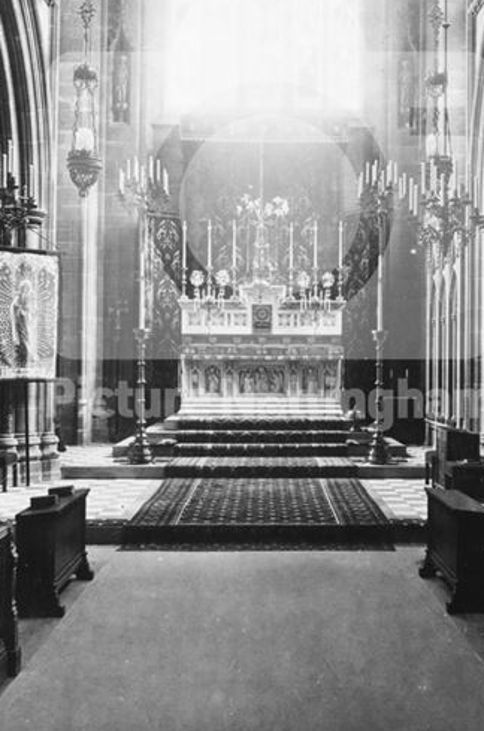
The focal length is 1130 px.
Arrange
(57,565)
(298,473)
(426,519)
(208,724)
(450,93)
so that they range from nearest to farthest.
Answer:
(208,724), (57,565), (426,519), (298,473), (450,93)

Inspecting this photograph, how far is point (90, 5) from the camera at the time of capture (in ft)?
48.2

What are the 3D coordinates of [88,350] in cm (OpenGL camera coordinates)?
(-219, 23, -1630)

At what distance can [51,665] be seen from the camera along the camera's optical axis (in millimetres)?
5800

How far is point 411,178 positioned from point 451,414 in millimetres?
4116

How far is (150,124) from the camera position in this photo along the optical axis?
58.1 feet

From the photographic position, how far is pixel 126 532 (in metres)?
9.17

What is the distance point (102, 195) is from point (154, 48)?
283 cm

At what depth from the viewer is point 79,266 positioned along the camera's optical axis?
1564 centimetres

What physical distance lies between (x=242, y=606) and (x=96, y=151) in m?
10.7

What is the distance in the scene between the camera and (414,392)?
1723 centimetres

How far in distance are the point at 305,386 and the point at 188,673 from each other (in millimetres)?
10262

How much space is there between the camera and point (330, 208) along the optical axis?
17642mm

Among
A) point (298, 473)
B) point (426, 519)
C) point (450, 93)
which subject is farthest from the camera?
point (450, 93)

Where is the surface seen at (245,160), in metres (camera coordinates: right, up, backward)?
(0.06, 3.25, -17.68)

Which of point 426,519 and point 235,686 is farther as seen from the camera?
point 426,519

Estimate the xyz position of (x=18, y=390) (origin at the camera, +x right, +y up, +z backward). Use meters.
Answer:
(-2.50, -0.27, -12.83)

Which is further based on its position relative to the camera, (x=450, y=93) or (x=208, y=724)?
(x=450, y=93)

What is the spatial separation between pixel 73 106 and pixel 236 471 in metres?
6.21

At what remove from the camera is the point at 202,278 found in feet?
56.5

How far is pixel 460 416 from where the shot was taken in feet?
47.1

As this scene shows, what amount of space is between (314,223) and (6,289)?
6.96 metres

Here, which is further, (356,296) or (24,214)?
(356,296)
